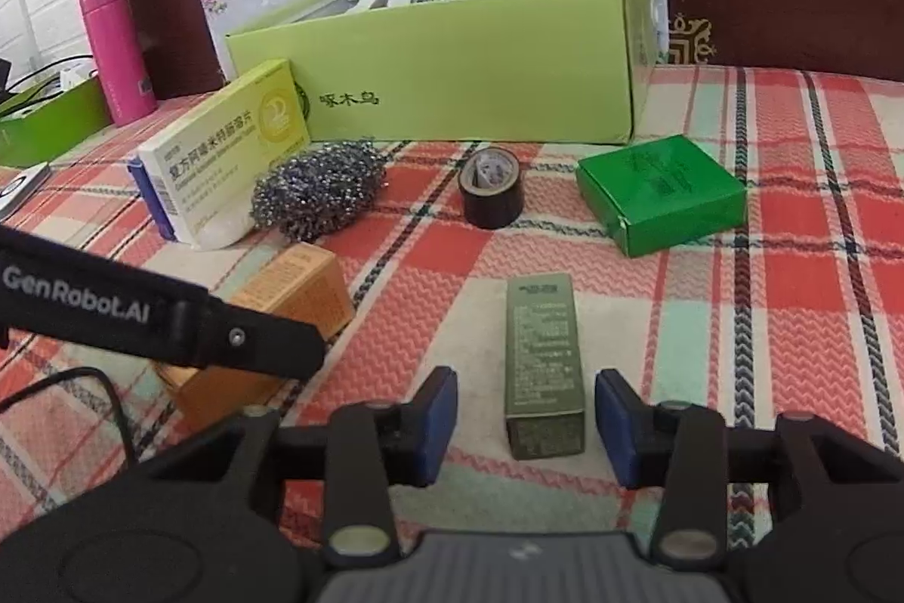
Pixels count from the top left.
A robot reported the black tape roll as the less distant object compared with the pink bottle near [116, 48]. Was that report accurate? yes
Which appears later when sweeping across the photo from right to left, the pink bottle near [116, 48] or the black tape roll? the pink bottle
If the picture were rotated 90 degrees to the right, would the steel scourer sit below or above the pink bottle near [116, 48]? below
Does a rightward nudge carry the white-and-yellow medicine box near [220, 146] away from the centre or toward the centre of the image? toward the centre
